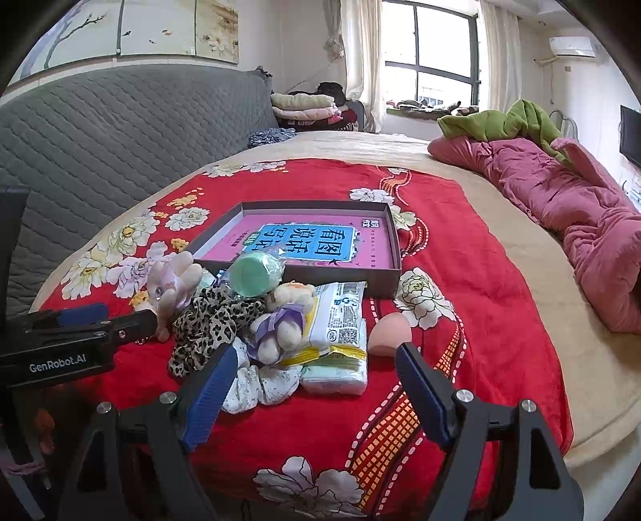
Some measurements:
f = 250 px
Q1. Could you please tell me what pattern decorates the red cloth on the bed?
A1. Large pale flowers

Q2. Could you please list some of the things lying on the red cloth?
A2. Tray, soft toys, leopard-print fabric, plastic packs, pink sponge-like item

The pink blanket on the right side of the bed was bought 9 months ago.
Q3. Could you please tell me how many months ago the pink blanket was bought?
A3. The pink blanket was bought 9 months ago.

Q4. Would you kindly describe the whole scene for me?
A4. A robot gripper reaches over a bed, where a shallow dark-rimmed tray and a cluster of small items, including soft toys and packs, sit on a red cloth. A pink and green blanket is bunched up on the right, and a padded grey headboard stands on the left. Behind the bed are folded fabrics, a bright window with pale curtains, and a wall-mounted air conditioner.

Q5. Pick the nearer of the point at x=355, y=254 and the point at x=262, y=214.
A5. point at x=355, y=254

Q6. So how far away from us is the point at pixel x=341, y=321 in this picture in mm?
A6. 213

